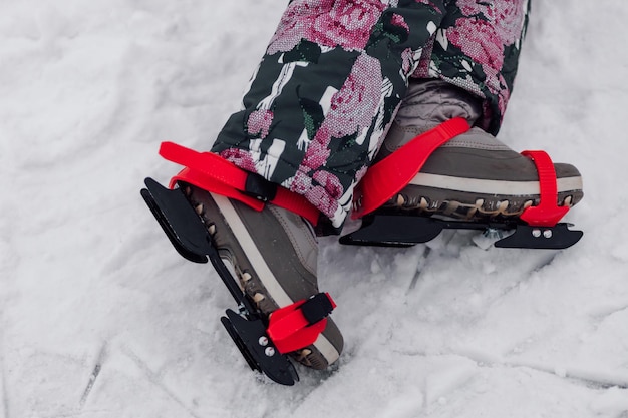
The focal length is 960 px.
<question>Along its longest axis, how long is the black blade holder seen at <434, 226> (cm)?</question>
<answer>24.2 cm.</answer>
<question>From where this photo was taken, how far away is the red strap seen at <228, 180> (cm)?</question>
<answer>90.3 cm.</answer>
